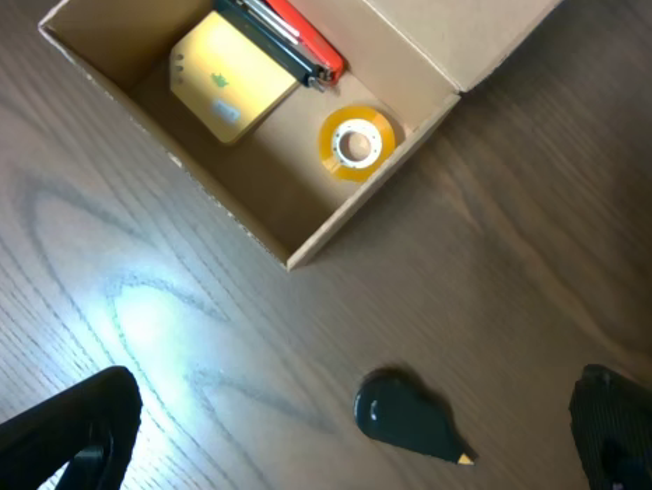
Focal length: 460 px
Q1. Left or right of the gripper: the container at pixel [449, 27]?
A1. right

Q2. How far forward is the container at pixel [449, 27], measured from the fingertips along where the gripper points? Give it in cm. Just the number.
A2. 19.8

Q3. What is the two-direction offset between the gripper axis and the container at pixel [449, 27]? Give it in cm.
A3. right: 5.3 / up: 7.2

